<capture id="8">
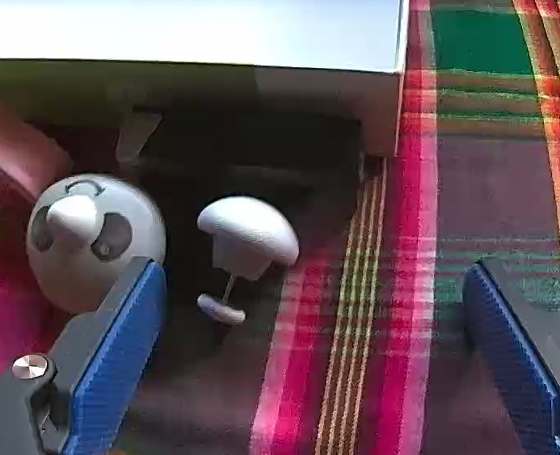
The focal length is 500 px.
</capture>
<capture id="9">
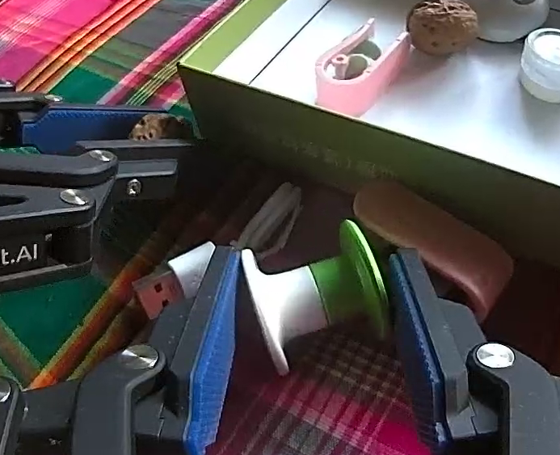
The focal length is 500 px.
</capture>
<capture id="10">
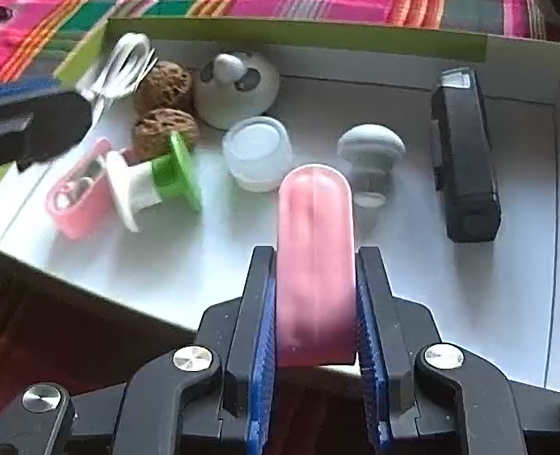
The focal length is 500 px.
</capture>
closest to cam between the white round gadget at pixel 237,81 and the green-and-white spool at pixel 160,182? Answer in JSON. {"result": "green-and-white spool"}
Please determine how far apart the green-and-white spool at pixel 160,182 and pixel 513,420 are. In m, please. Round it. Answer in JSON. {"result_m": 0.15}
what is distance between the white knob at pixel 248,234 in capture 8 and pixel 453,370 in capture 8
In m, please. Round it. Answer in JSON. {"result_m": 0.06}
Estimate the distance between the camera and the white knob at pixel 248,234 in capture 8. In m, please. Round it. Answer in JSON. {"result_m": 0.12}
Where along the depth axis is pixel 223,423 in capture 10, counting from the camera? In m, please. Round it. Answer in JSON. {"result_m": 0.07}
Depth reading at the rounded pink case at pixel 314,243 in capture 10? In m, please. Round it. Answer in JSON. {"result_m": 0.11}
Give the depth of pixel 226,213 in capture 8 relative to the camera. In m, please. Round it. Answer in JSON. {"result_m": 0.12}
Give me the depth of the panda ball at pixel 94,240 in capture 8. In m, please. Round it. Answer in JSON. {"result_m": 0.12}
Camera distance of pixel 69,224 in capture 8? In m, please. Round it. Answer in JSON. {"result_m": 0.12}
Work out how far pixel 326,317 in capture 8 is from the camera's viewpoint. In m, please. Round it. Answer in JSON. {"result_m": 0.13}
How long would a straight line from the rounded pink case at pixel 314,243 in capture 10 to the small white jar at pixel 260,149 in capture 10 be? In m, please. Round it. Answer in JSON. {"result_m": 0.09}
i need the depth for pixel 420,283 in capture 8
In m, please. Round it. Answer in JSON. {"result_m": 0.13}
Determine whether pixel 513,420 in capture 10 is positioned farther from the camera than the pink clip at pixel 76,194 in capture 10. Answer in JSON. {"result": false}
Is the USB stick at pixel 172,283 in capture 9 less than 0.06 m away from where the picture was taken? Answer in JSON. {"result": false}
